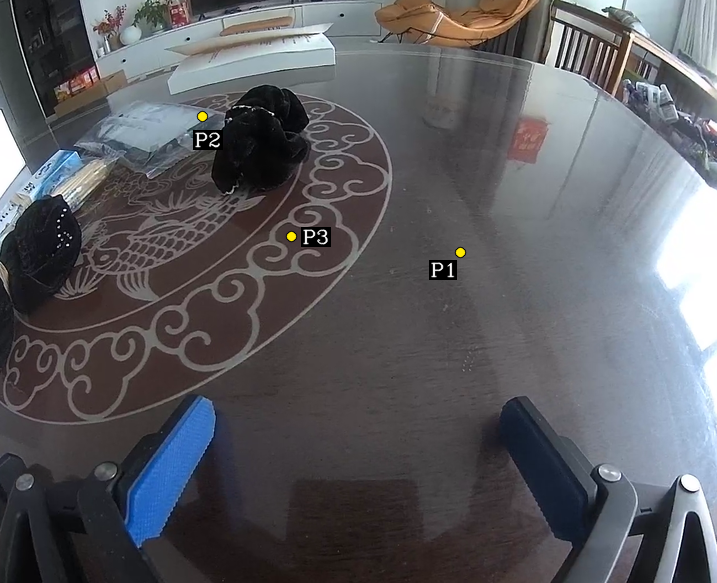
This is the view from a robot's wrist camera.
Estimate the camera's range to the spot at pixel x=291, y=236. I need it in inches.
~6.6 inches
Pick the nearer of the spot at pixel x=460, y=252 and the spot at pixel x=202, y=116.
the spot at pixel x=460, y=252
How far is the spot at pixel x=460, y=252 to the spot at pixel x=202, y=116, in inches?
~9.4 inches
